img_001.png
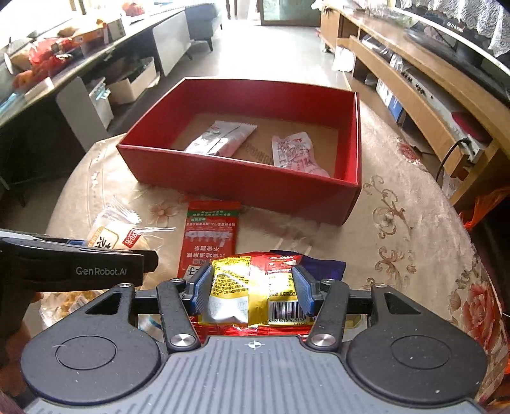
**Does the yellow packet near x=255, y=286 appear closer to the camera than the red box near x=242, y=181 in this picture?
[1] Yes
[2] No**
[1]

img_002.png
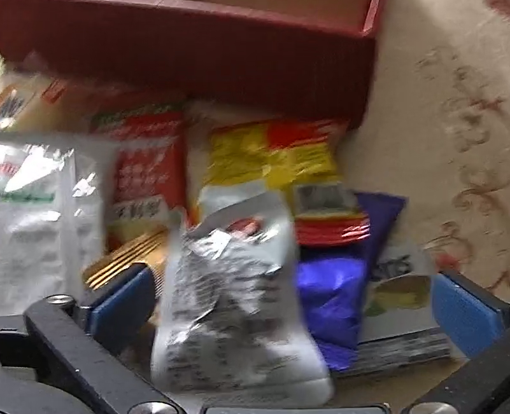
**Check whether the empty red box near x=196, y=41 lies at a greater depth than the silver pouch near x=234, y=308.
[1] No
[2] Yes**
[2]

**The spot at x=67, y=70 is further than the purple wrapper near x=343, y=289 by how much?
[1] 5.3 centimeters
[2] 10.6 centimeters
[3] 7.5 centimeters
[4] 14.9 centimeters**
[2]

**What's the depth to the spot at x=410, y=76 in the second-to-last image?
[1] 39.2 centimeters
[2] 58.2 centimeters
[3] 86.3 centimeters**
[1]

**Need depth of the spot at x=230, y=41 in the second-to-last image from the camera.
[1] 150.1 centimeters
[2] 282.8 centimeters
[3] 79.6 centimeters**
[1]

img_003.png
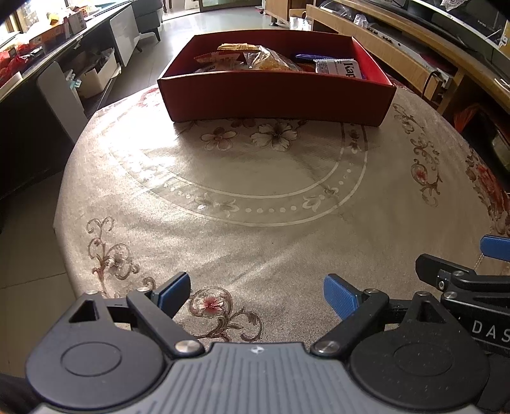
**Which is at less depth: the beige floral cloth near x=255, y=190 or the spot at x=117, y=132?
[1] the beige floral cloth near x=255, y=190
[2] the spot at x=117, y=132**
[1]

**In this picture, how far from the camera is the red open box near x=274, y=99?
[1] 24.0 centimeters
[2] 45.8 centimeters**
[1]

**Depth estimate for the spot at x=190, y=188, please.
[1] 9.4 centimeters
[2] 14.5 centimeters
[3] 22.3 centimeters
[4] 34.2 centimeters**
[3]

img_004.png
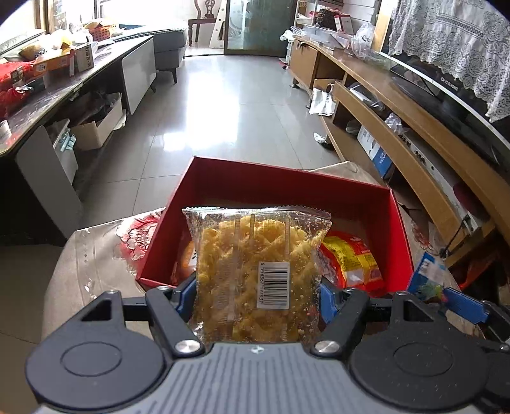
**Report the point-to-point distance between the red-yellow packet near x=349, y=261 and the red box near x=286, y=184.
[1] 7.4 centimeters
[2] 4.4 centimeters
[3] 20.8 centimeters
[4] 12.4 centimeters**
[4]

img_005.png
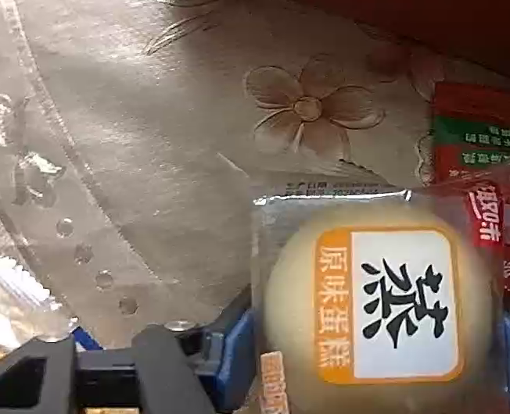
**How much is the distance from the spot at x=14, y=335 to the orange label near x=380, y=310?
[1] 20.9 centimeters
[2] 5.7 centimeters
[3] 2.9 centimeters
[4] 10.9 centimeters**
[4]

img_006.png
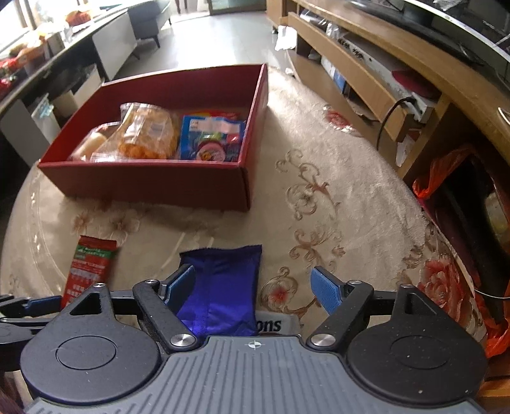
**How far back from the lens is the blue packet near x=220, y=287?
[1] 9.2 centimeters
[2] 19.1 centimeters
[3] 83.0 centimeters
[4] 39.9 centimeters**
[2]

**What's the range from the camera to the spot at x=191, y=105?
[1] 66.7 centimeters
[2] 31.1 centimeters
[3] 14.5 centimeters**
[2]

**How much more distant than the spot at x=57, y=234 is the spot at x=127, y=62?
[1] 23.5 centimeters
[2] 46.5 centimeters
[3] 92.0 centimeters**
[3]

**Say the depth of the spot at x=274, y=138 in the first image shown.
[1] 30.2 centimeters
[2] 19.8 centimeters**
[1]

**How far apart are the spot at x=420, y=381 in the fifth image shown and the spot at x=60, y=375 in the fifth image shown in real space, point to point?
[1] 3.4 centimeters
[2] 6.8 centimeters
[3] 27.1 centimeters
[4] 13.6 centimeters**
[2]

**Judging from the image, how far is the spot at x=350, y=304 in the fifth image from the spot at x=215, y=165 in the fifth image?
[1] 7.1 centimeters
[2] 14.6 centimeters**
[1]

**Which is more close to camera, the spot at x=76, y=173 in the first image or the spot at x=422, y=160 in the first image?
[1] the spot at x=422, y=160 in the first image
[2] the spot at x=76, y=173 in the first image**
[2]

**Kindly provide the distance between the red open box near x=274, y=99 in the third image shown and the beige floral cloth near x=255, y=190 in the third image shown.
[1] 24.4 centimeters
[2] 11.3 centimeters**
[2]

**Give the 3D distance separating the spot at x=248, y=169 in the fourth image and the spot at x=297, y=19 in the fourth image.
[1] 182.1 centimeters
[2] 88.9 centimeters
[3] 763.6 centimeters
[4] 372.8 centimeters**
[1]

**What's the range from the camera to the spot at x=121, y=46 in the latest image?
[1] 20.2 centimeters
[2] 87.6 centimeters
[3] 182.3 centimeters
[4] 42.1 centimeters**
[2]

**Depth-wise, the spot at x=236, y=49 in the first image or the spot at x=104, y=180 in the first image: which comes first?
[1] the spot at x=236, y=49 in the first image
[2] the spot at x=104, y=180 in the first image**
[2]

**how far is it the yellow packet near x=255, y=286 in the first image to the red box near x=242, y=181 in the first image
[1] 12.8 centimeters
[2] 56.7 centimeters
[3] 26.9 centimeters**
[1]

